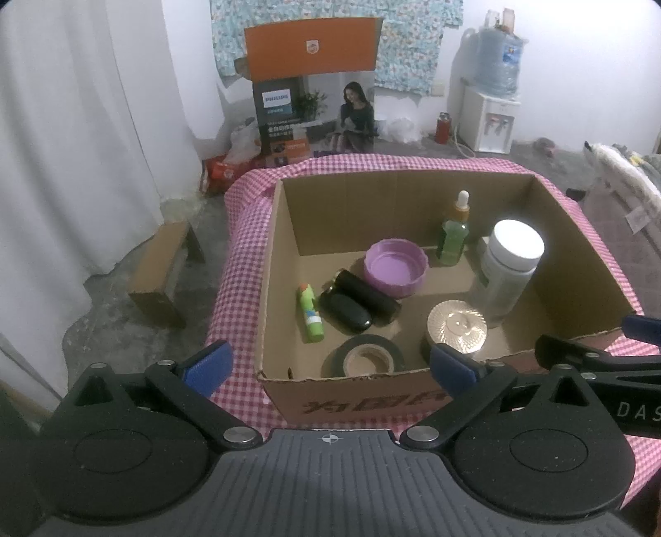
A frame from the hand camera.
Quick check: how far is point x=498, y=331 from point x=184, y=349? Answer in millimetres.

818 mm

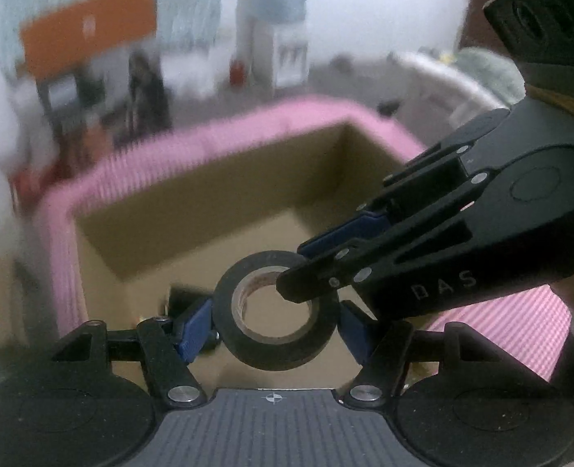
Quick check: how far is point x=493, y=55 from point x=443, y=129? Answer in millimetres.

424 mm

